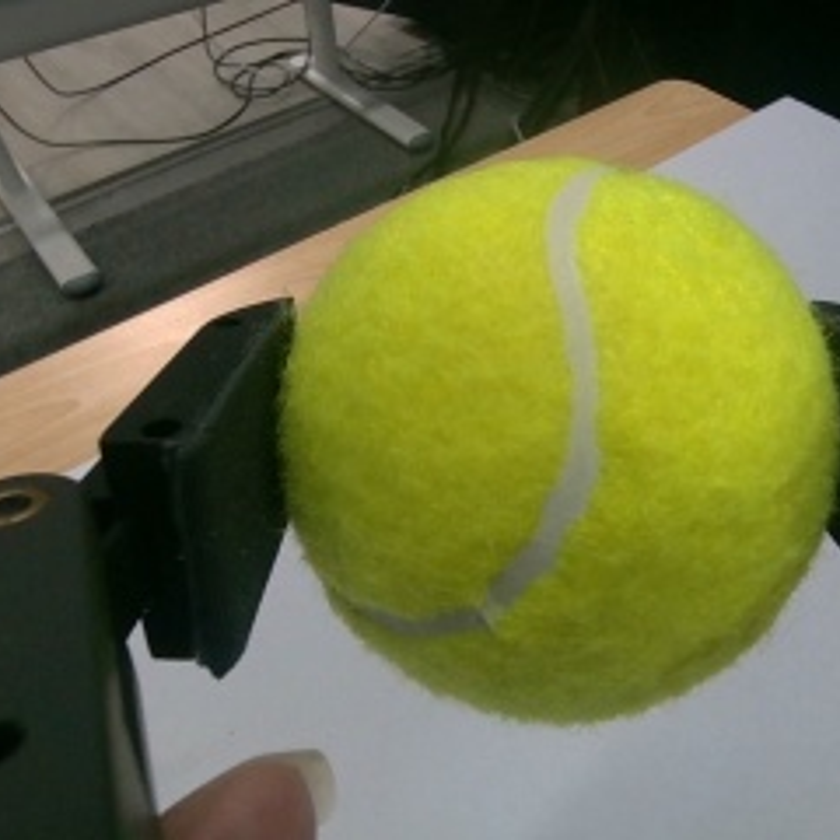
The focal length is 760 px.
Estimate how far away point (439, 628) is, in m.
0.088
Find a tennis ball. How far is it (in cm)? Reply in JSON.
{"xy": [558, 425], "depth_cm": 7.8}
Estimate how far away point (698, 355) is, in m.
0.080
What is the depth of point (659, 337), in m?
0.080
